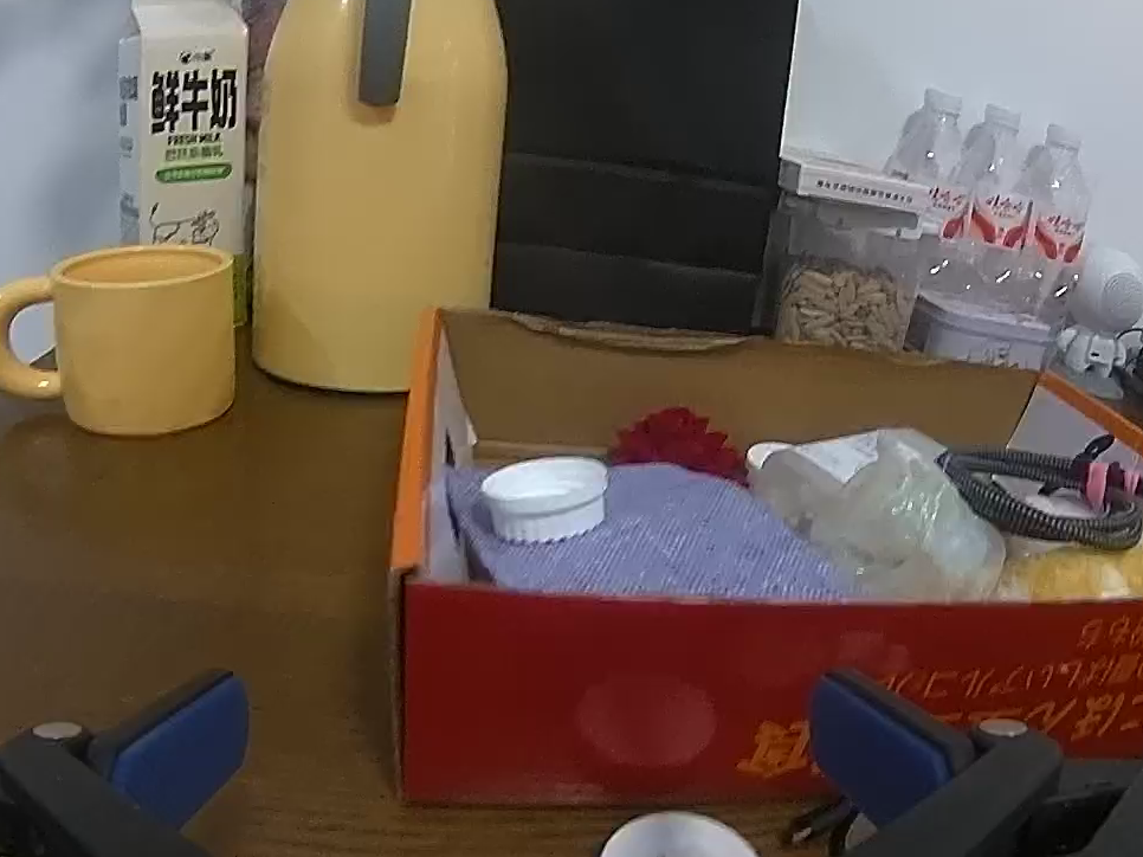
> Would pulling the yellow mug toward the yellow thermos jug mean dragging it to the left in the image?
no
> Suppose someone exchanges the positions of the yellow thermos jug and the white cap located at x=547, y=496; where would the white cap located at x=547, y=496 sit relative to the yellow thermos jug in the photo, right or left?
left
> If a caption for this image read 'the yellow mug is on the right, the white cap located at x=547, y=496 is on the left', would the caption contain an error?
yes
